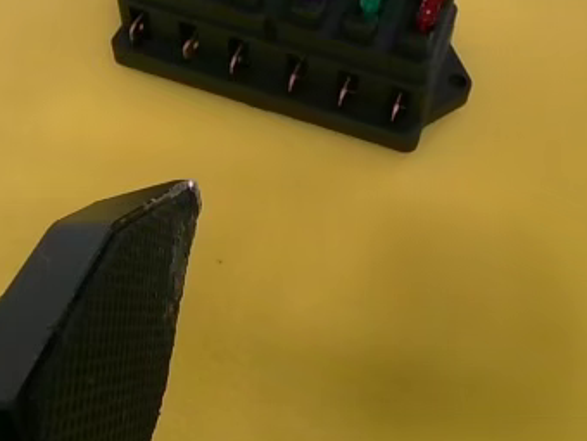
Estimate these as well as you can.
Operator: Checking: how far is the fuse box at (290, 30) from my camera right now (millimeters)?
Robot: 174 mm
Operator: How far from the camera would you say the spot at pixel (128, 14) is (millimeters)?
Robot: 189 mm
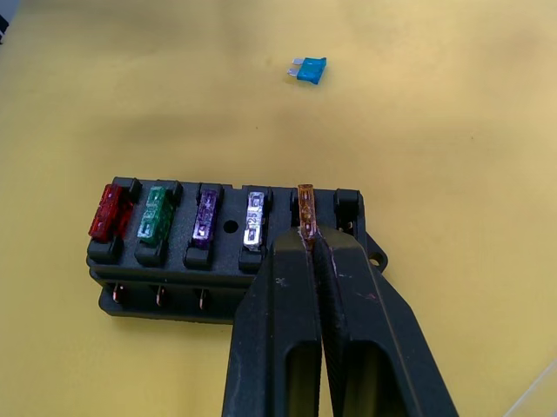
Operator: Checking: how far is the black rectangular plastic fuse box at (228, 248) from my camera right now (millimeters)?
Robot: 112 mm
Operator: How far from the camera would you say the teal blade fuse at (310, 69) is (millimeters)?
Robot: 180 mm
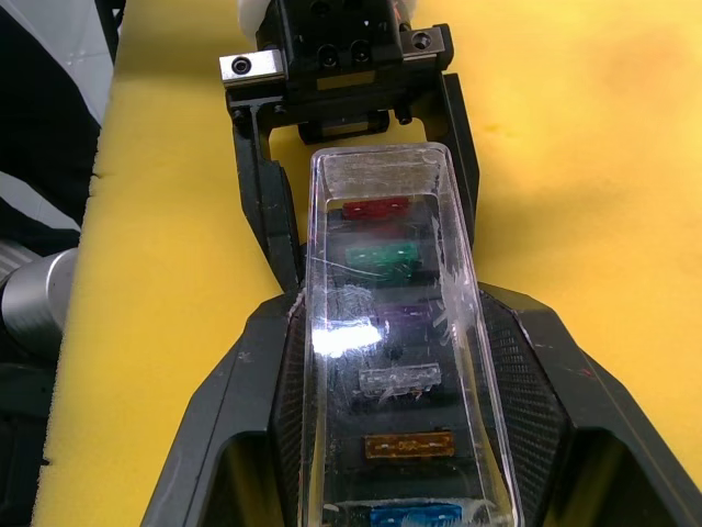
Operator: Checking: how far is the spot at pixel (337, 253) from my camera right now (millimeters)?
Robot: 104 mm
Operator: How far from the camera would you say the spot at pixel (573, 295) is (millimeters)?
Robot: 134 mm
